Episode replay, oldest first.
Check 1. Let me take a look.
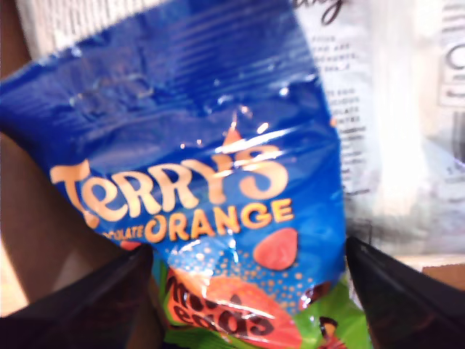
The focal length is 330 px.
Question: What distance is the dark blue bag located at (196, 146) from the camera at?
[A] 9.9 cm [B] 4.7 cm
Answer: A

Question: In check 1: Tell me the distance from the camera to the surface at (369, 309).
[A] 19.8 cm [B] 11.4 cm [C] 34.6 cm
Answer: B

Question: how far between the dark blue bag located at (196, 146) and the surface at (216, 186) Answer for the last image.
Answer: 1.4 cm

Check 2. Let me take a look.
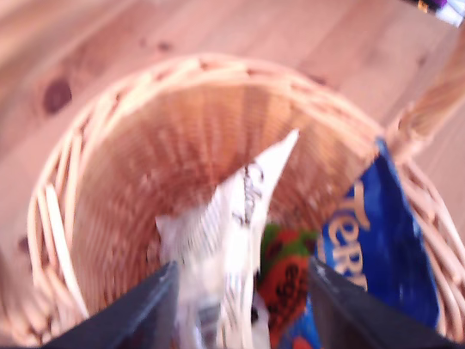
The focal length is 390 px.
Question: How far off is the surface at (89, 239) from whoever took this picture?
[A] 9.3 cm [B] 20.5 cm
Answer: B

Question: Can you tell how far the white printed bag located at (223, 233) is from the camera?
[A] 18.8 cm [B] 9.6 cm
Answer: A

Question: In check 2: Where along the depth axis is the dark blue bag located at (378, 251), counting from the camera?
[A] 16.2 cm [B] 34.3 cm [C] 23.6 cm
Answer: A

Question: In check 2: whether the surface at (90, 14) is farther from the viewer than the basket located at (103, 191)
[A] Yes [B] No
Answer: A

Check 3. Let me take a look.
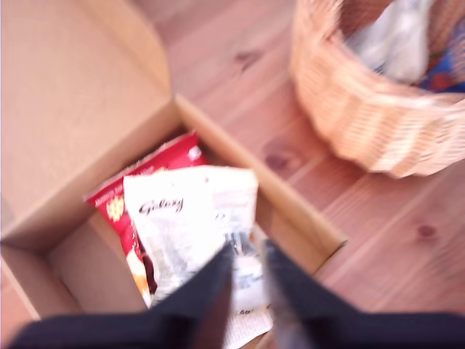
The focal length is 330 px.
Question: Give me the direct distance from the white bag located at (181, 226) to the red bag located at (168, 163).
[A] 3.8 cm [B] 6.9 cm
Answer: B

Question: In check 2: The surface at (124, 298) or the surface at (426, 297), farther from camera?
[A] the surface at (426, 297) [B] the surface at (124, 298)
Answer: A

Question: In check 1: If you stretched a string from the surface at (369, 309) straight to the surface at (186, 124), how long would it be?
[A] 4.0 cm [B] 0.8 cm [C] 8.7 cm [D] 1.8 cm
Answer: C

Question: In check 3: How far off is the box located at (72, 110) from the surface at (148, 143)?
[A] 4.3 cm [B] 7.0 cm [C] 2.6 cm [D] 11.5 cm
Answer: B

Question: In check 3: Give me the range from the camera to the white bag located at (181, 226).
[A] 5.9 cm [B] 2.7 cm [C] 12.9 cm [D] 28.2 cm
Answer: D

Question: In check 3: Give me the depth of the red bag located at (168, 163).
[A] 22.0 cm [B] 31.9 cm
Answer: B

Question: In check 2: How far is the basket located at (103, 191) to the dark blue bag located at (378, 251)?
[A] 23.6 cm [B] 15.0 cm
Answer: B

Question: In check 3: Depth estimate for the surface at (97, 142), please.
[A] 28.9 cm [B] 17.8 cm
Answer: A

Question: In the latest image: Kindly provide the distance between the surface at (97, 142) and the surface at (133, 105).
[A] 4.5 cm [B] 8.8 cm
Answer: A

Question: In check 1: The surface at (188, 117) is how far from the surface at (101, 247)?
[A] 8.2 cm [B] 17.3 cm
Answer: A

